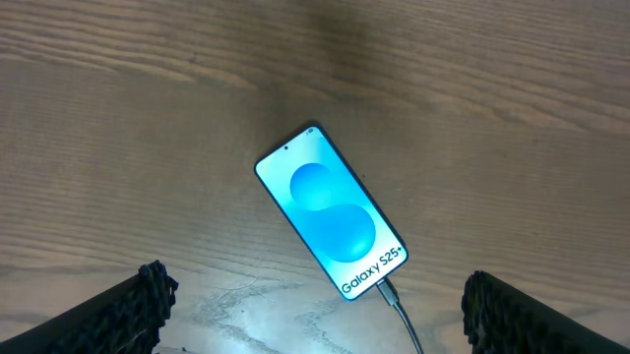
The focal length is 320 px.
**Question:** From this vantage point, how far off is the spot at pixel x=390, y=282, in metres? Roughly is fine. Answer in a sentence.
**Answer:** Relative to the camera, the spot at pixel x=390, y=282 sits at a depth of 0.31 metres.

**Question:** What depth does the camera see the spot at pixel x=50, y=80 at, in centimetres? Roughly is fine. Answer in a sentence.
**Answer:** The camera sees the spot at pixel x=50, y=80 at a depth of 30 centimetres.

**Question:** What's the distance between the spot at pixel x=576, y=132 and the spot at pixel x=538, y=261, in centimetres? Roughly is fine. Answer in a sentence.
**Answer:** From the spot at pixel x=576, y=132 to the spot at pixel x=538, y=261 it is 14 centimetres.

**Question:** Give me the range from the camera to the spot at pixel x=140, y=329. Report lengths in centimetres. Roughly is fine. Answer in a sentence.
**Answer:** The distance from the camera to the spot at pixel x=140, y=329 is 9 centimetres.

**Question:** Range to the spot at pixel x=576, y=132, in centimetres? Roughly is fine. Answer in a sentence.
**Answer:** From where the picture was taken, the spot at pixel x=576, y=132 is about 33 centimetres away.

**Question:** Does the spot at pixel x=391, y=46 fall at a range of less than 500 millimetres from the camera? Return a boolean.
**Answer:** true

